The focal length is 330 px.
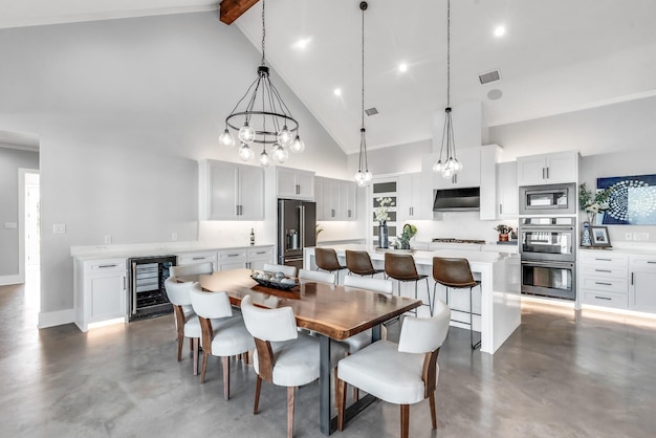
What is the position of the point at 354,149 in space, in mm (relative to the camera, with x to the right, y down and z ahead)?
(655, -1712, 8133)

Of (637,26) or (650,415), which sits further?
(637,26)

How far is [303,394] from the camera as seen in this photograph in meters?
2.52

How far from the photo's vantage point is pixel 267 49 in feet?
20.3

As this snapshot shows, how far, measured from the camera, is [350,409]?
7.19ft

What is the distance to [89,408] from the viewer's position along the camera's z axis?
233 cm

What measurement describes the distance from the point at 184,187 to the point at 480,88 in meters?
5.17

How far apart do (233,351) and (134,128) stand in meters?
3.94

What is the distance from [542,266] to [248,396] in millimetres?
4754

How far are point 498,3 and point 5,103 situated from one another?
6166mm

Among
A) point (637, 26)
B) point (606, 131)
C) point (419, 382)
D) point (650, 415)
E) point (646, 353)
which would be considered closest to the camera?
point (419, 382)

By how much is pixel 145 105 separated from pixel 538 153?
6.30m

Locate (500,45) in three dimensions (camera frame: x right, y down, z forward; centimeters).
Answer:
(248, -250, 477)

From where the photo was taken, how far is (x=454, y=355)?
127 inches

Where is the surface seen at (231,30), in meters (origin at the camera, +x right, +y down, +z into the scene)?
(-1.66, -3.22, 5.65)

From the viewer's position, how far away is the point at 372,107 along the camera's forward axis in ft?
22.2

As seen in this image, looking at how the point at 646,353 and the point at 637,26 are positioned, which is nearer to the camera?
the point at 646,353

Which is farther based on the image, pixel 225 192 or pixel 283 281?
pixel 225 192

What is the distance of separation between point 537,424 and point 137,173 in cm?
538

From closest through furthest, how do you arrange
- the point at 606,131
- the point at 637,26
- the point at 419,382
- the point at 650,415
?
1. the point at 419,382
2. the point at 650,415
3. the point at 637,26
4. the point at 606,131

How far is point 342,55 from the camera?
5.80m

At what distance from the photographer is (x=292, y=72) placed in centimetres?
657

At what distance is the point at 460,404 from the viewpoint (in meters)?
2.37
